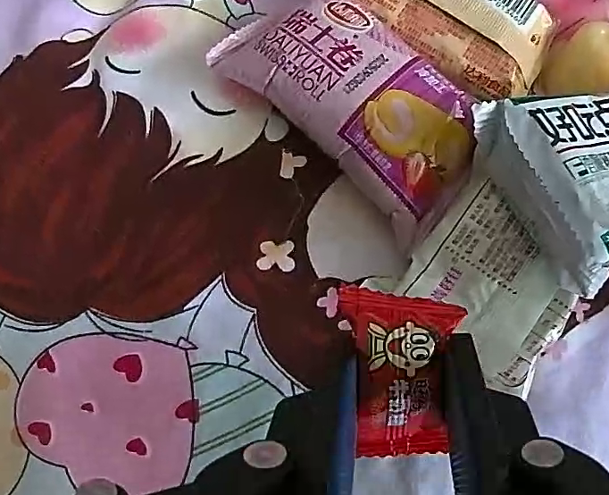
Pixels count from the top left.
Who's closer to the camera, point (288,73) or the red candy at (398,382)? the red candy at (398,382)
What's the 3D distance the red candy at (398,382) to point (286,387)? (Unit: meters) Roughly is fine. 0.06 m
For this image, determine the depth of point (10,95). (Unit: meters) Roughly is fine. 0.21 m
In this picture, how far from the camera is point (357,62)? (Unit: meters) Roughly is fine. 0.18 m
